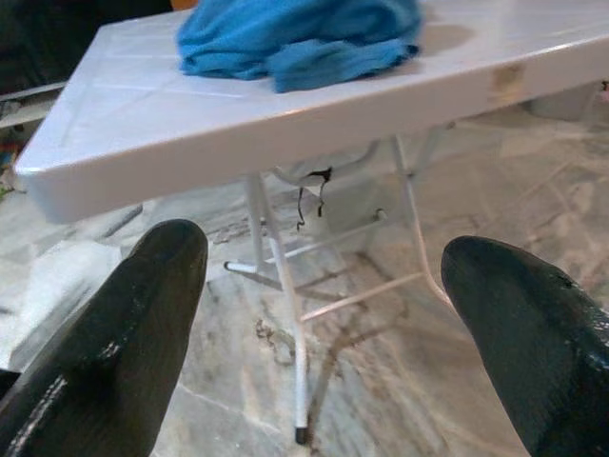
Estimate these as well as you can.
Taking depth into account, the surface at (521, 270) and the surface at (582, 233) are one hundred twenty-nine centimetres apart.
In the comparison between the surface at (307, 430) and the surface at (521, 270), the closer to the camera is the surface at (521, 270).
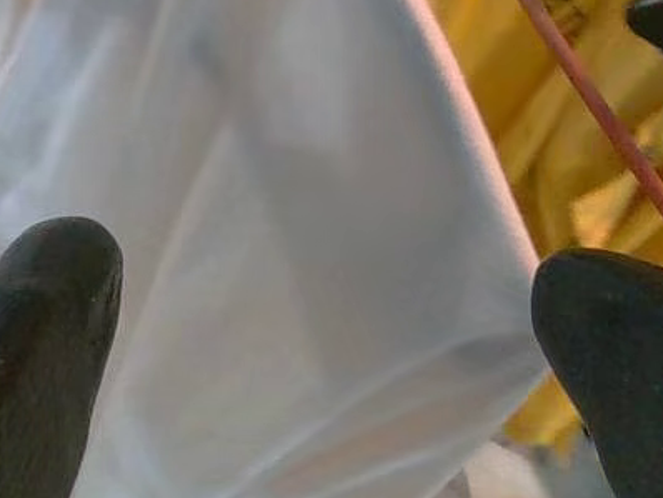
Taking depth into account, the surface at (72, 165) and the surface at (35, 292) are sixteen centimetres apart.
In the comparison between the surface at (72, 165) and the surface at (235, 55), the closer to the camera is the surface at (235, 55).
